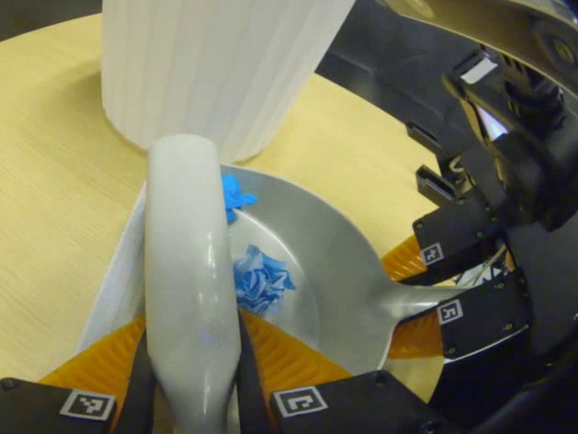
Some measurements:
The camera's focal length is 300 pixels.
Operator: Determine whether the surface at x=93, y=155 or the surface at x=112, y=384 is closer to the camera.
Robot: surface at x=112, y=384
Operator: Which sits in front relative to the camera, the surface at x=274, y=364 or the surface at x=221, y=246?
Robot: surface at x=274, y=364
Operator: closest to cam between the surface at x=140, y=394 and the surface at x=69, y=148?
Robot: surface at x=140, y=394
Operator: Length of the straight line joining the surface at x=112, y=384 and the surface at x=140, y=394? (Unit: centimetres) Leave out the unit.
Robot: 1.1
